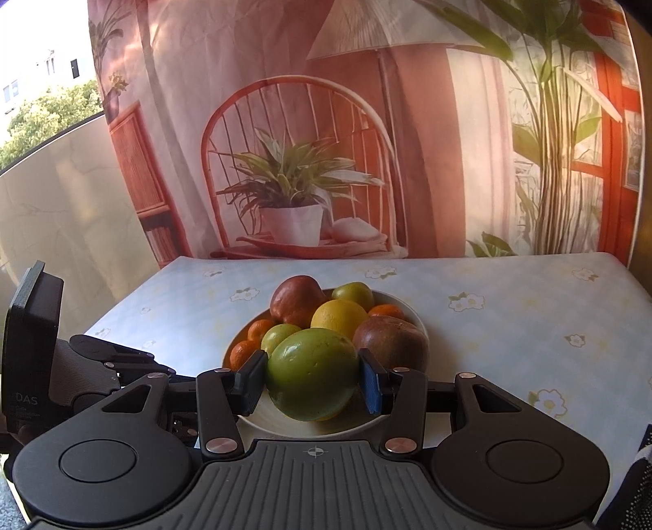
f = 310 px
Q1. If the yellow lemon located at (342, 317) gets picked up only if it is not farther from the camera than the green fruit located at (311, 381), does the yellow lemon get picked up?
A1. No.

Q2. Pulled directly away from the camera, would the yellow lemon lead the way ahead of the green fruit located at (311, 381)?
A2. Yes.

